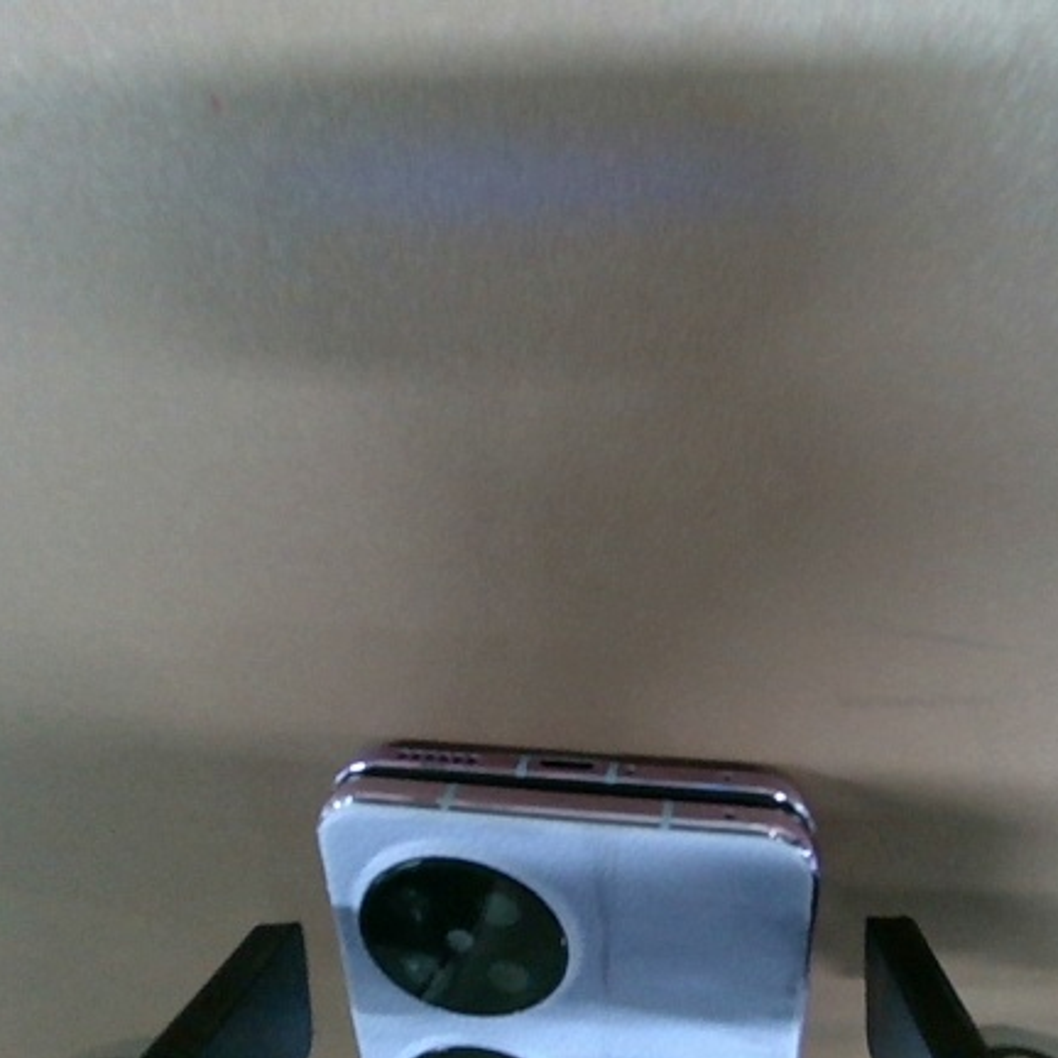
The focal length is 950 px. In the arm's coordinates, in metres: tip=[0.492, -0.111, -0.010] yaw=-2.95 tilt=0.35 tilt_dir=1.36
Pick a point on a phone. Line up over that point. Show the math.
Phone: pixel (566, 983)
Spot straight below the gripper: (587, 936)
Gap right in the picture ≈ 0.000 m
Gap up in the picture ≈ 0.004 m
Picture right, in the arm's axes = (cos(yaw), sin(yaw)) = (cos(-2.95), sin(-2.95)) = (-0.982, -0.190)
Picture up, in the arm's axes = (-sin(yaw), cos(yaw)) = (0.190, -0.982)
Move = gap right × picture right + gap up × picture up = 0.000 × (-0.982, -0.190) + 0.004 × (0.190, -0.982) = (0.001, -0.004) m
Target = tip + move = (0.492, -0.111) + (0.001, -0.004) = (0.493, -0.115) m
Distance to move = √(0.001² + (-0.004)²) = 0.004 m
Lined up before the move (within 0.02 m)? 0.004 < 0.02, so yes
